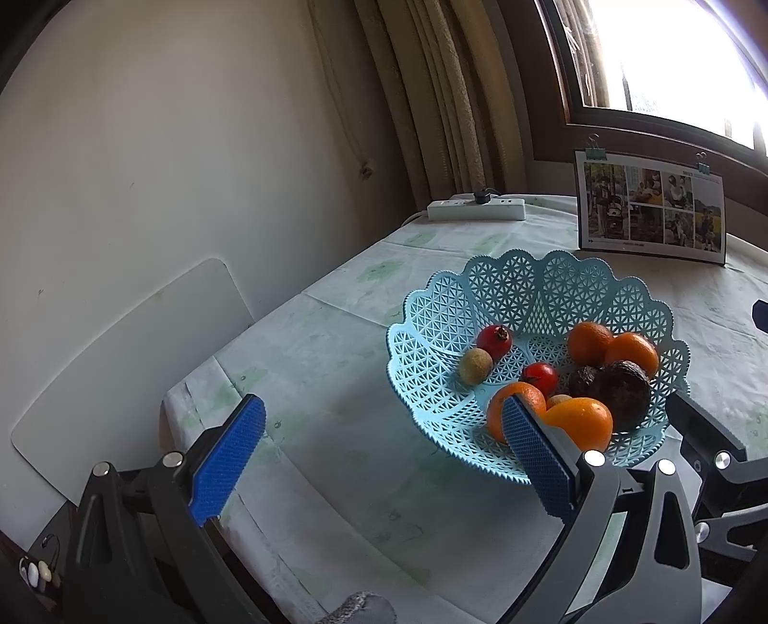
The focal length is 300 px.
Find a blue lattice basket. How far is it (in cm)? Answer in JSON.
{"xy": [542, 297], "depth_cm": 24.3}
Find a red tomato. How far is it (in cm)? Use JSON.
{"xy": [542, 376], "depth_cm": 17.0}
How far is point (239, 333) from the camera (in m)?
0.64
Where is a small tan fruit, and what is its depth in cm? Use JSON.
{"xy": [475, 365], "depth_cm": 20.1}
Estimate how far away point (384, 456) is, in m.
0.18
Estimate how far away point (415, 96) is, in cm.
66.5
